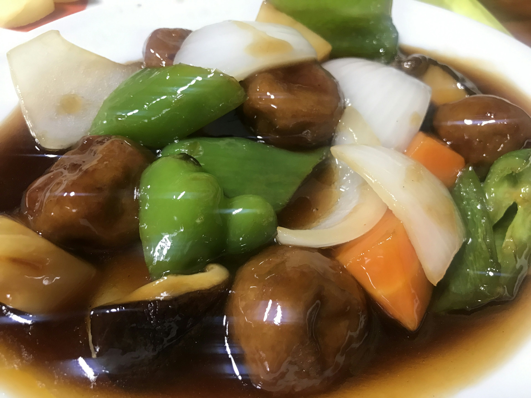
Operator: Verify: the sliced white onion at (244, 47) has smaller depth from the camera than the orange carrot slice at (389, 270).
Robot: nope
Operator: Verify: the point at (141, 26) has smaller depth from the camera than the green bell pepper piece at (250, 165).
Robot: nope
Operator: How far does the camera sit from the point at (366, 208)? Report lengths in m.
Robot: 0.131
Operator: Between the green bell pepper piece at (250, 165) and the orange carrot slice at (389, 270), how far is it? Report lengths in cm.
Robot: 5.0
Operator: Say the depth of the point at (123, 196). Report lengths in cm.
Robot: 12.3
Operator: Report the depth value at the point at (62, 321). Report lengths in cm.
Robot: 12.5
